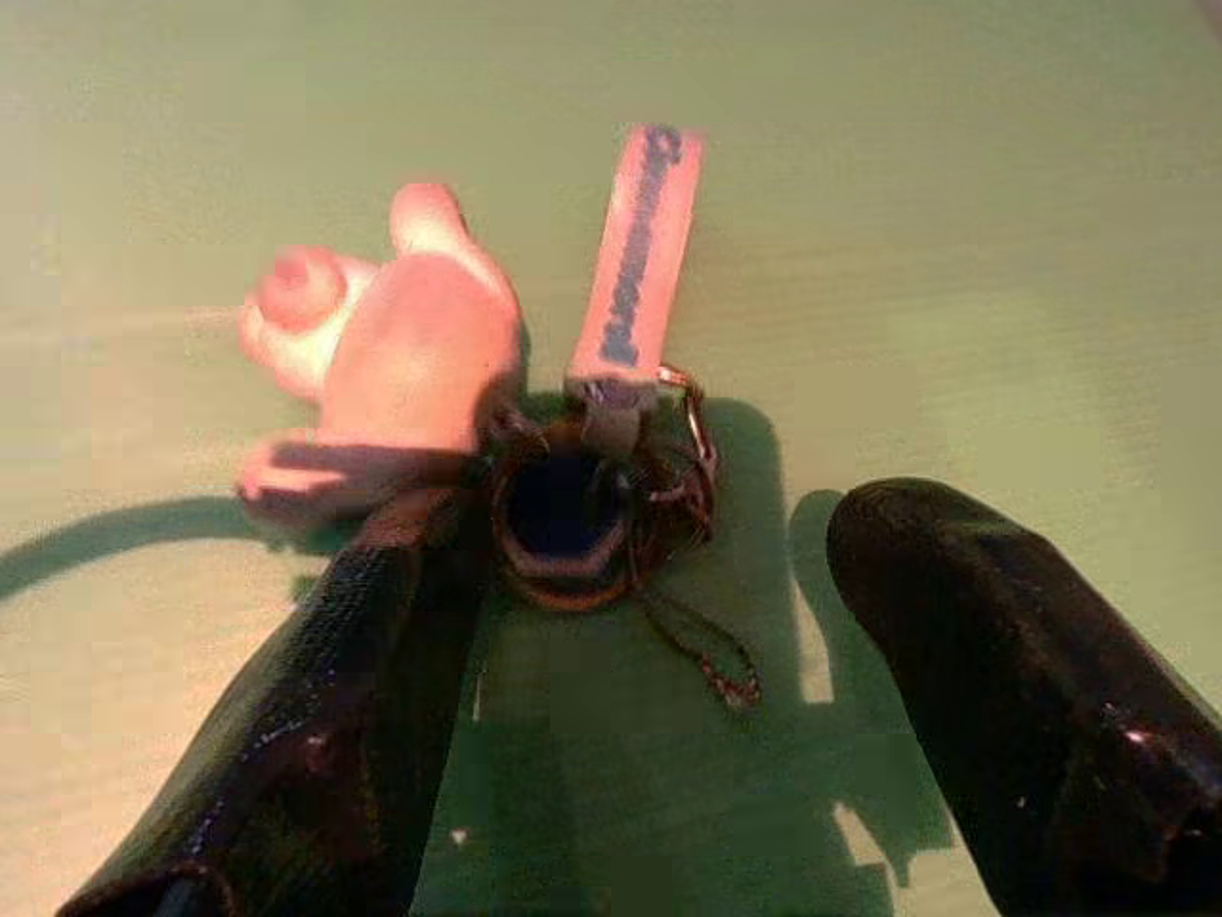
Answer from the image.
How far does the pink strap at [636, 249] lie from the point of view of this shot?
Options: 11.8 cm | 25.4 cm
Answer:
11.8 cm
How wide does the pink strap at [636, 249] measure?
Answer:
1.2 cm.
